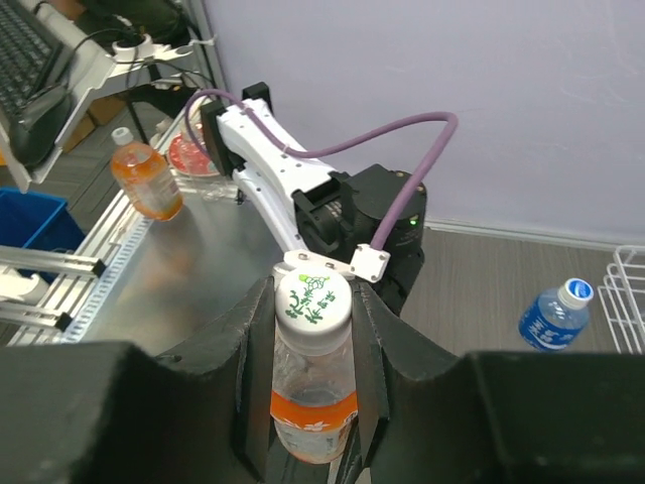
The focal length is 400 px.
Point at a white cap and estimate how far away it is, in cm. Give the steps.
Pixel: (312, 294)
Opposite edges: (313, 265), (313, 355)
Size in pixels = 355 - 265 = 90 px
Actual size ≈ 3.2 cm
Depth = focal length * actual size / size in pixels = 400 * 3.2 / 90 = 14.2 cm
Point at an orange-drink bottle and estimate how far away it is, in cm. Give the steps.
Pixel: (142, 171)
Opposite edges: (114, 130), (172, 216)
Size in pixels = sqrt((172 - 114)^2 + (216 - 130)^2) = 104 px
Actual size ≈ 19.9 cm
Depth = focal length * actual size / size in pixels = 400 * 19.9 / 104 = 76.5 cm
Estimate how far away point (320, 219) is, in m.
0.37
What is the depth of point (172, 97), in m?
1.26
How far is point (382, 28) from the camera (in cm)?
58.0
